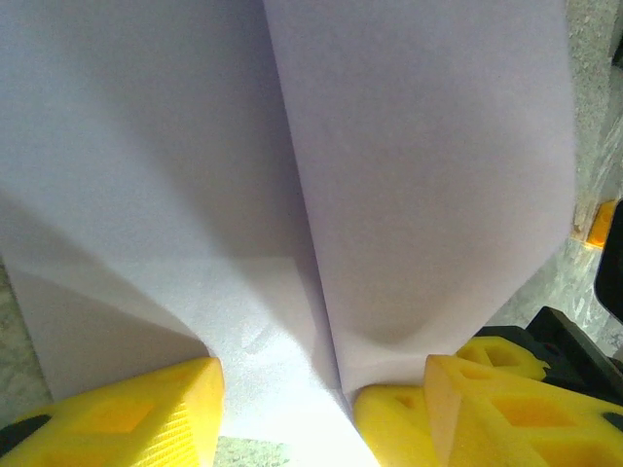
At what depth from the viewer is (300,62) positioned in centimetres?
7.4

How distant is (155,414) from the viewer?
2.54 inches

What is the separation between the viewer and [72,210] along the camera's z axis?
62 millimetres

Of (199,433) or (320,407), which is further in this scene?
(320,407)

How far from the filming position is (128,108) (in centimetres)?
6.2

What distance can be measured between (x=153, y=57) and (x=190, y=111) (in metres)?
0.01

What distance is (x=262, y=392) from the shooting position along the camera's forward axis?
0.11 metres

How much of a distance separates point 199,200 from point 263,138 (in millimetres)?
18

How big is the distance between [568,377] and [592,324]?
1.372 ft

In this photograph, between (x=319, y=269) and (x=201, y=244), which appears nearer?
(x=201, y=244)

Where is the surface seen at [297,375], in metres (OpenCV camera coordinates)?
(-0.006, 0.043, 0.116)

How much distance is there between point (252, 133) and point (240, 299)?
0.04 meters

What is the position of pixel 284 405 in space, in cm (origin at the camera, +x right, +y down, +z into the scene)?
(-1.0, 5.3, 11.8)

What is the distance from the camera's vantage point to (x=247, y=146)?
0.08 m

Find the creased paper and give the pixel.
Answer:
(419, 175)

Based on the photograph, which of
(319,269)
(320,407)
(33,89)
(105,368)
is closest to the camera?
(33,89)

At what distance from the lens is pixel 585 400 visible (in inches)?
2.60

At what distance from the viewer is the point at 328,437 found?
0.14 meters
